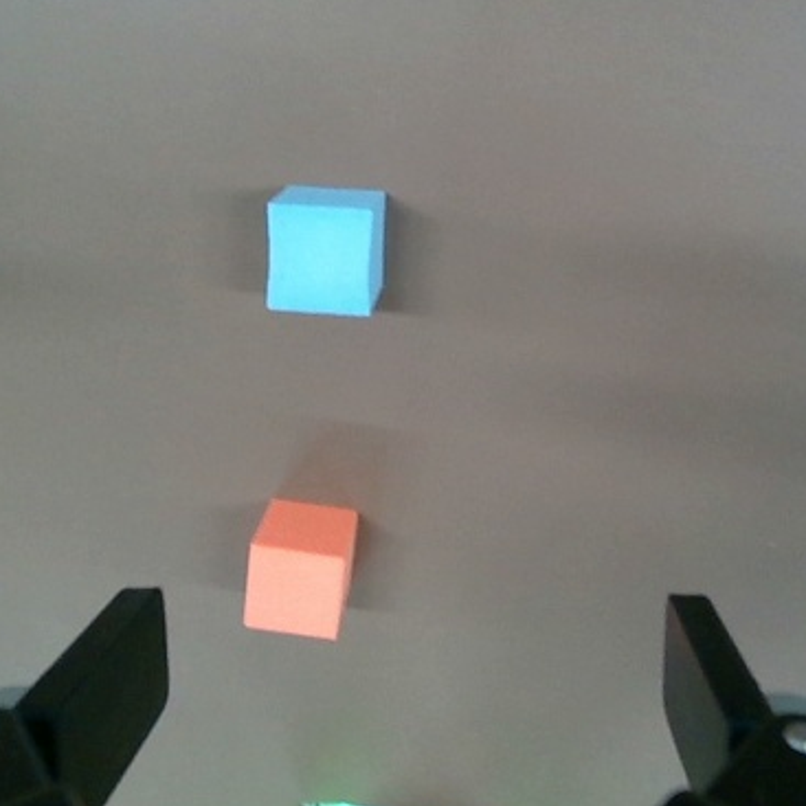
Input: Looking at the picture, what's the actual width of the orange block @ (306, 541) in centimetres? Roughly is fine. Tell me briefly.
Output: Around 6 cm, I'd say.
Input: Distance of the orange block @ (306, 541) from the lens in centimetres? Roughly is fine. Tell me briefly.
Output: 55 cm.
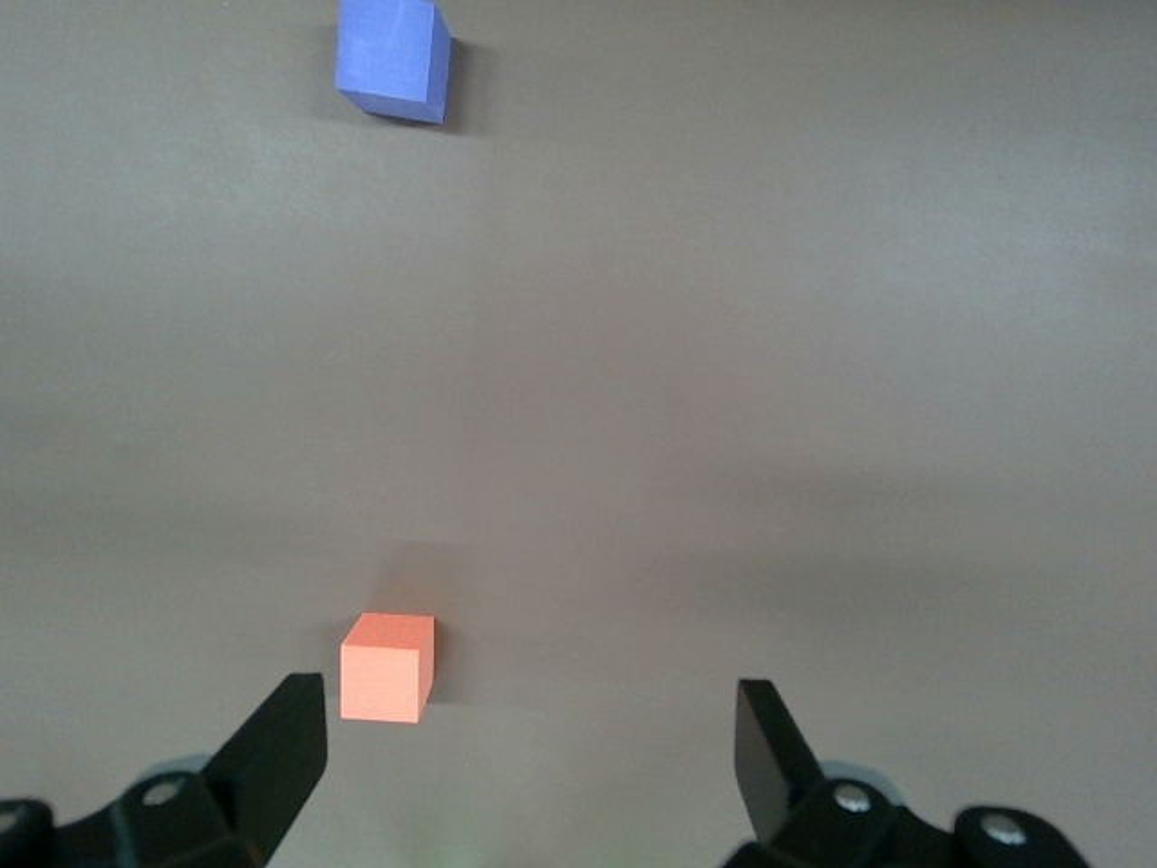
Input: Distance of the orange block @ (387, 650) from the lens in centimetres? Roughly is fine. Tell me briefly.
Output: 54 cm.
